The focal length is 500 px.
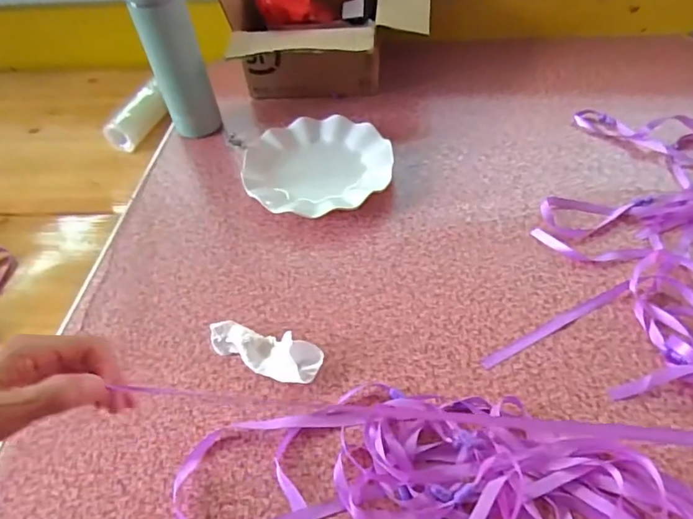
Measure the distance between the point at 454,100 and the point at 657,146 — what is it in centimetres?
26.8

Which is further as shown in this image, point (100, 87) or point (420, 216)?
point (100, 87)

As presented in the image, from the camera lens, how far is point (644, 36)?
79.1cm

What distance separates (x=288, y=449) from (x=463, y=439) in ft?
0.464

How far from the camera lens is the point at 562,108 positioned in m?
0.692

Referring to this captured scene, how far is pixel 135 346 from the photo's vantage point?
1.584 ft

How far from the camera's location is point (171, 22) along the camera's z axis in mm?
589

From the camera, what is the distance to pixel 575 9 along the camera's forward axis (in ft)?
2.587

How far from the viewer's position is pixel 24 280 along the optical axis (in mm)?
585

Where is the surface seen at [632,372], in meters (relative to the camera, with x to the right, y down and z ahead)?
(0.246, 0.097, 0.429)

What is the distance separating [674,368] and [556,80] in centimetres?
48.1

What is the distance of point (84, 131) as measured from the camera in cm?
78.1

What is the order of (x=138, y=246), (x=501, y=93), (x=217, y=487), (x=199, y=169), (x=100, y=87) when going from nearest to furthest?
(x=217, y=487) < (x=138, y=246) < (x=199, y=169) < (x=501, y=93) < (x=100, y=87)

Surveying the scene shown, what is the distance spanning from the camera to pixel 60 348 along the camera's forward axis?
32.9 cm

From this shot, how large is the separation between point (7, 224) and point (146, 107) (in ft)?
0.791

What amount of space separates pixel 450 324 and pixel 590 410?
0.447 ft

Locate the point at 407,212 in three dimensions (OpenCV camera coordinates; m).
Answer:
(0.070, -0.055, 0.577)

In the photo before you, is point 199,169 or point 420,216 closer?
point 420,216

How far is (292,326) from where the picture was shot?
486 mm

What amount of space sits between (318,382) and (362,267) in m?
0.137

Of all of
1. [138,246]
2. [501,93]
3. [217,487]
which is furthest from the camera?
[501,93]

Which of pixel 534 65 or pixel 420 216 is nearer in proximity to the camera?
pixel 420 216

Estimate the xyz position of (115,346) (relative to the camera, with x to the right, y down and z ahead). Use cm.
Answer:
(-22.4, 8.4, 48.3)
